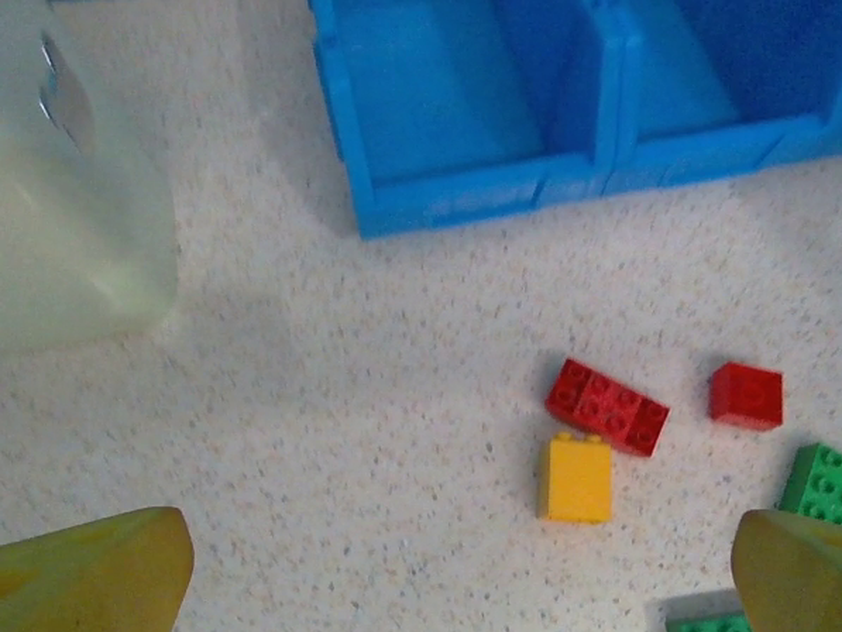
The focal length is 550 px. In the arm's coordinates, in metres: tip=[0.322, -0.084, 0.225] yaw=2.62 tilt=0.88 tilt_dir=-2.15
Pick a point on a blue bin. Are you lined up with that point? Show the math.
Blue bin: pixel (477, 109)
Going straight down, the gripper lands at: (435, 560)
Error right in the image ≈ 0.024 m
Error up in the image ≈ 0.303 m
Image right, in the arm's axes = (cos(yaw), sin(yaw)) = (cos(2.62), sin(2.62)) = (-0.867, 0.498)
Image up, in the arm's axes = (-sin(yaw), cos(yaw)) = (-0.498, -0.867)
Move = error right · image right + error up · image up = 0.024 · (-0.867, 0.498) + 0.303 · (-0.498, -0.867) = (-0.172, -0.251) m
New position = tip + move = (0.322, -0.084) + (-0.172, -0.251) = (0.150, -0.335) m
Distance to move = √((-0.172)² + (-0.251)²) = 0.304 m
Lined up (within 0.02 m)? 0.304 ≥ 0.02, so no
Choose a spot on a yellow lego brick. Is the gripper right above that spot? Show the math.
Yellow lego brick: pixel (574, 469)
Going straight down, the gripper lands at: (435, 560)
Error right in the image ≈ 0.070 m
Error up in the image ≈ 0.043 m
Image right, in the arm's axes = (cos(yaw), sin(yaw)) = (cos(2.62), sin(2.62)) = (-0.867, 0.498)
Image up, in the arm's axes = (-sin(yaw), cos(yaw)) = (-0.498, -0.867)
Move = error right · image right + error up · image up = 0.070 · (-0.867, 0.498) + 0.043 · (-0.498, -0.867) = (-0.082, -0.002) m
New position = tip + move = (0.322, -0.084) + (-0.082, -0.002) = (0.240, -0.086) m
Distance to move = √((-0.082)² + (-0.002)²) = 0.082 m
Lined up (within 0.02 m)? 0.082 ≥ 0.02, so no
